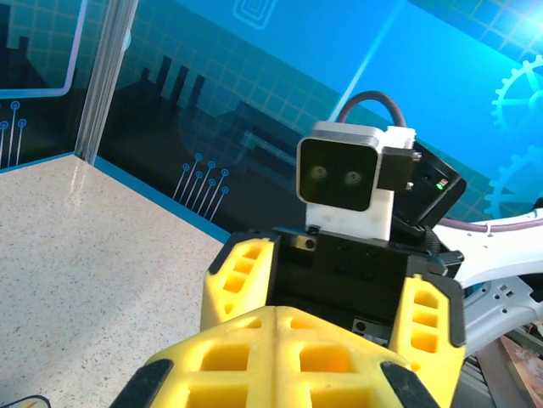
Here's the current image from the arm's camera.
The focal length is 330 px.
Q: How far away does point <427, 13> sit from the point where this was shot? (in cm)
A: 58 cm.
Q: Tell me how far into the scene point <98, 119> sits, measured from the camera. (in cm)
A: 79 cm.
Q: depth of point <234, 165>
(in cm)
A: 77 cm.
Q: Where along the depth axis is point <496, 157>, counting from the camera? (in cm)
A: 64 cm.
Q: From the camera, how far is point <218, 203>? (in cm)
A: 81 cm.
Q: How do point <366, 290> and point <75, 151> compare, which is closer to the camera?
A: Point <366, 290>.
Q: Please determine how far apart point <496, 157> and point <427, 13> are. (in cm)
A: 31 cm.
